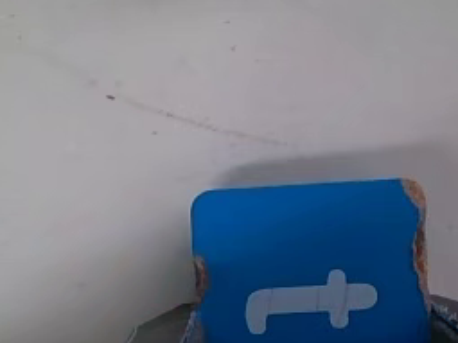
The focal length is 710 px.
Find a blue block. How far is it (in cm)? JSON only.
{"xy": [313, 309], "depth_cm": 9.1}
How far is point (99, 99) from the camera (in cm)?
10.1
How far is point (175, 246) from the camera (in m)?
0.102
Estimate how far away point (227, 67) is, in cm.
10.2
